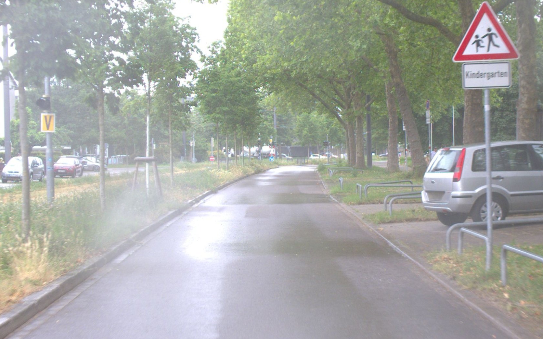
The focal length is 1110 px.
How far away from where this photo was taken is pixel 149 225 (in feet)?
64.0

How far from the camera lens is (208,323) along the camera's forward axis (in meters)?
10.1

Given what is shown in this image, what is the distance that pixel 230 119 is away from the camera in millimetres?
58088

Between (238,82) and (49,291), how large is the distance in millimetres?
46925

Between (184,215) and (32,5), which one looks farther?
(184,215)

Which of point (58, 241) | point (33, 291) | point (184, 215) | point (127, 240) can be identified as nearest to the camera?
point (33, 291)

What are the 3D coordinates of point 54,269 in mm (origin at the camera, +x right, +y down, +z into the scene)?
(-2371, 1094, 12176)

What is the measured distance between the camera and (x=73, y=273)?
12773 millimetres

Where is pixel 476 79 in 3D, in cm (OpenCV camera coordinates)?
(256, -112, 1390)

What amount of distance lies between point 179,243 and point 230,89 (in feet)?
133

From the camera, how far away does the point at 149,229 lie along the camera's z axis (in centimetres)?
1965

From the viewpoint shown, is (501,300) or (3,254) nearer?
(501,300)

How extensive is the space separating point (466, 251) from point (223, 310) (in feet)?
17.7

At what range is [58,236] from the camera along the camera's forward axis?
570 inches

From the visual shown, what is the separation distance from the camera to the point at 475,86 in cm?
1392

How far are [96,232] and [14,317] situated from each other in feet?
20.6

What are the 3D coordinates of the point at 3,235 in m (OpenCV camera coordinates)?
(-3.47, 0.86, 14.42)

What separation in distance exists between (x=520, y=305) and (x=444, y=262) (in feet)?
13.0

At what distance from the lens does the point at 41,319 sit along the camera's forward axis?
1023 cm

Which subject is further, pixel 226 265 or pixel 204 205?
pixel 204 205

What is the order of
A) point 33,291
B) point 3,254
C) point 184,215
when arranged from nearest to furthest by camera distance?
1. point 33,291
2. point 3,254
3. point 184,215

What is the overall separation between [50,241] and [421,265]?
497 cm

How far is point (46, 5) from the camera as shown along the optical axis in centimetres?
1476
